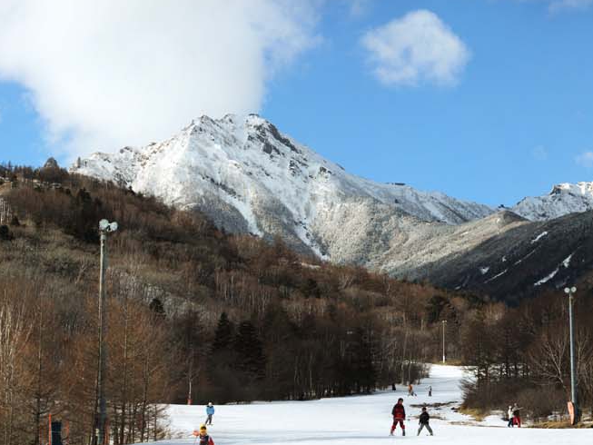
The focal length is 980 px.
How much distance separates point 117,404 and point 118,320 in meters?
6.41

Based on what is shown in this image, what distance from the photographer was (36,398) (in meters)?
48.2

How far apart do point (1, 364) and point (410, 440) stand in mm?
32261

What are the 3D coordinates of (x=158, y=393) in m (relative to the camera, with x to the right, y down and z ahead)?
(-6.92, 8.75, 51.54)

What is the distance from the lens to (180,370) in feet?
258

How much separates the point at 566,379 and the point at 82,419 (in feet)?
131

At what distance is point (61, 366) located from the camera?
199ft

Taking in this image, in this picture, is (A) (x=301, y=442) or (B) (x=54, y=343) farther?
(B) (x=54, y=343)

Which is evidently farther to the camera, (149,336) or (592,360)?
(592,360)

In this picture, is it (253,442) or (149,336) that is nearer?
(253,442)

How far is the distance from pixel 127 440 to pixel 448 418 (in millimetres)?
28736

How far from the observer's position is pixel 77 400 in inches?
1997

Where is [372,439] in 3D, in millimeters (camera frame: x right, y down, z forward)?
(2780, 7865, 35424)

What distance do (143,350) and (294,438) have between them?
12769 millimetres

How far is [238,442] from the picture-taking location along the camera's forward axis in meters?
37.8

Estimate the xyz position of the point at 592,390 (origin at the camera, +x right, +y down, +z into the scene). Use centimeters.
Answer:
(2117, 1214, 6786)

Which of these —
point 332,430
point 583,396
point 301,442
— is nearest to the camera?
point 301,442

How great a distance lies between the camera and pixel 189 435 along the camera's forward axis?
170ft

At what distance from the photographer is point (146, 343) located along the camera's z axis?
174 ft

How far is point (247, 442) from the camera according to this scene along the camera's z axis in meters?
37.0

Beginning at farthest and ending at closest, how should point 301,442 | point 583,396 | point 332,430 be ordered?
point 583,396 → point 332,430 → point 301,442

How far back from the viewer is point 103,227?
1290 inches

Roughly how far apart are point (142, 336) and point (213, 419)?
15.0m
